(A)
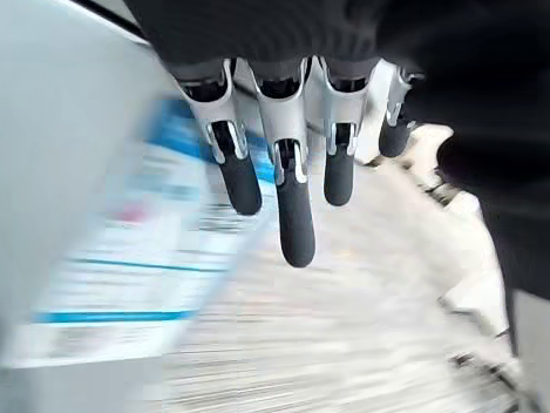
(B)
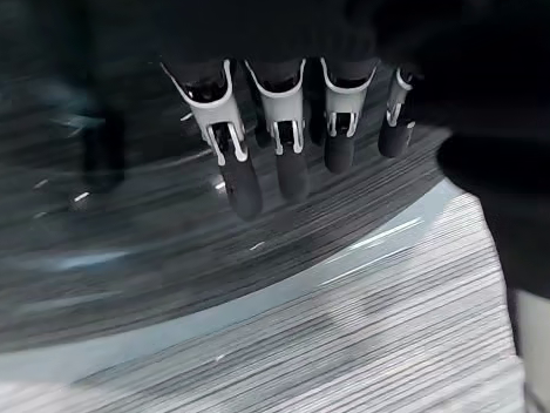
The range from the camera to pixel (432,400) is 42.4 centimetres.
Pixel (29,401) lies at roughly 47.5 centimetres from the camera.
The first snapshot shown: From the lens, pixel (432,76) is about 6.2 centimetres away.
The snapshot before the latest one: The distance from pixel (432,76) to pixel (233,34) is 4.1 centimetres.
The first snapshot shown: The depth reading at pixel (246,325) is 86.1 centimetres.
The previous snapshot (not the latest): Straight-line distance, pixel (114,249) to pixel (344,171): 11.4 centimetres.
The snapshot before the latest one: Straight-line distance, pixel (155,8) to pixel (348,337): 106.0 centimetres.
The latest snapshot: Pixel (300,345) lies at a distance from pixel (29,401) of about 33.0 centimetres.
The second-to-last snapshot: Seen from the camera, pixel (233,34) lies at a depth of 7.7 centimetres.
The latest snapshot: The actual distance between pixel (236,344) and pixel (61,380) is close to 21.1 centimetres.
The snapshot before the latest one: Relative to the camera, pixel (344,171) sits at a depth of 16.7 centimetres.
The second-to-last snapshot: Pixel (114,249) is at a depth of 18.4 centimetres.
